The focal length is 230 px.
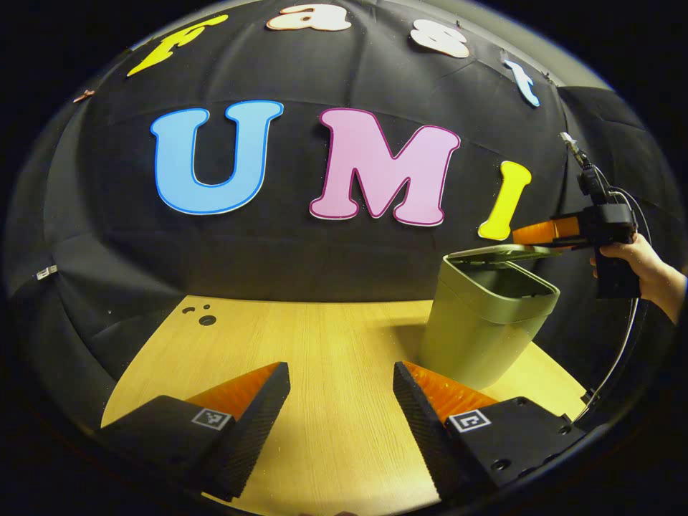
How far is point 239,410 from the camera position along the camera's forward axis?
75 mm

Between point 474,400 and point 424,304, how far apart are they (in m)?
0.718

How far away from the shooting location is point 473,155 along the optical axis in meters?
0.477

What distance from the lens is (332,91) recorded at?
0.392 m

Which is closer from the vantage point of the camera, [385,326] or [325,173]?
[325,173]

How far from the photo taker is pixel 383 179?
0.510 metres

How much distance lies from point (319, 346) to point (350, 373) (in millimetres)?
117

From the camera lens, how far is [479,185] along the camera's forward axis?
0.500 metres

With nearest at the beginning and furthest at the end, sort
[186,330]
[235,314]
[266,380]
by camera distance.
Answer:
[266,380], [186,330], [235,314]

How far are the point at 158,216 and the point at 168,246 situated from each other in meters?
0.107

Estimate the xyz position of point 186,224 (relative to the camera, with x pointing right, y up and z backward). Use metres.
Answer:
(-0.398, 0.099, -0.479)

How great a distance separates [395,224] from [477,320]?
0.351m

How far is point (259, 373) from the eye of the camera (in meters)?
0.118

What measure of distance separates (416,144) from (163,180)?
0.612 m

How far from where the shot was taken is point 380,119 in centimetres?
43.4

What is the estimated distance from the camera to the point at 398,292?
0.694m

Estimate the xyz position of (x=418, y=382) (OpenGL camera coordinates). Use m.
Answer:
(0.043, -0.081, -0.110)

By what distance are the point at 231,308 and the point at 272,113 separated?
0.621m

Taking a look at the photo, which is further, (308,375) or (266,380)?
(308,375)

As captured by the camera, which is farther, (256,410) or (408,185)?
(408,185)

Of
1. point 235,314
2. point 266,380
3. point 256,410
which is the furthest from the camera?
point 235,314

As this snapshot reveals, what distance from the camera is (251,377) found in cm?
11.1

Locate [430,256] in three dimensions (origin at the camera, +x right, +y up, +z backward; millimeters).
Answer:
(245, 7, -621)
